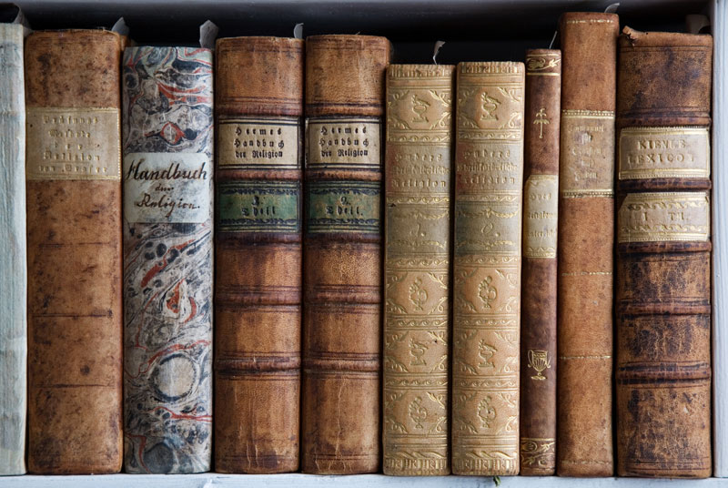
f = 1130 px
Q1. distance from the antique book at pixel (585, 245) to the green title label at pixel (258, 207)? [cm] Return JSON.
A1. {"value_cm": 14.6}

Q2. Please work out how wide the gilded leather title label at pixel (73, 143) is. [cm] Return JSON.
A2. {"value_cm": 4.0}

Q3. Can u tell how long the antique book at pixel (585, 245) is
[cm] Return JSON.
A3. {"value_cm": 20.4}

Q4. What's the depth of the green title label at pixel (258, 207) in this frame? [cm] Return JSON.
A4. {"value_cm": 50.1}

